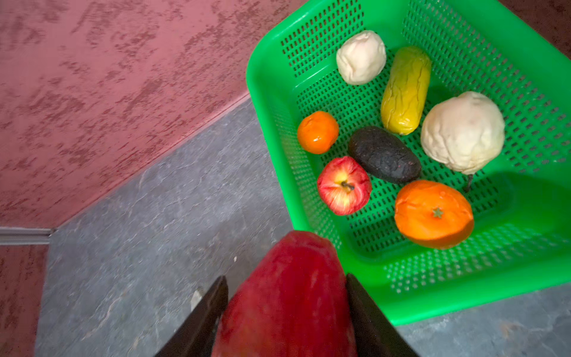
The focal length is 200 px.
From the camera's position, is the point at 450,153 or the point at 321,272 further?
the point at 450,153

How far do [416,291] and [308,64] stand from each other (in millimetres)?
335

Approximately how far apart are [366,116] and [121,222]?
60.5cm

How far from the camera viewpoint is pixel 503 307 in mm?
210

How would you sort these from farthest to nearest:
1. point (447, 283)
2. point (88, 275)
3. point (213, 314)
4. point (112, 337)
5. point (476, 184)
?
point (88, 275) → point (112, 337) → point (476, 184) → point (447, 283) → point (213, 314)

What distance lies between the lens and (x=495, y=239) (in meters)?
0.194

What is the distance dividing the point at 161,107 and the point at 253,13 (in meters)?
0.247

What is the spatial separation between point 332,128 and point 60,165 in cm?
60.3

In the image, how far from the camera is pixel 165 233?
1.423 ft

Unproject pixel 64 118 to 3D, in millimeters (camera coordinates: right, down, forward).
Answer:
(-398, -94, 365)

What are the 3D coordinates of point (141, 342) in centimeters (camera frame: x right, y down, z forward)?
(-27.3, 30.7, 38.7)

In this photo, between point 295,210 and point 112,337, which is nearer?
point 295,210

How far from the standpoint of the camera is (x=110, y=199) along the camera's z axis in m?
0.550

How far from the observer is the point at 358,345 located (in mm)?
75

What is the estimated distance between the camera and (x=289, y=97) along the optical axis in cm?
37.2

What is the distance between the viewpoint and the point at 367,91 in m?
0.320

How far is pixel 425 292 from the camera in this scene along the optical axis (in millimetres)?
168

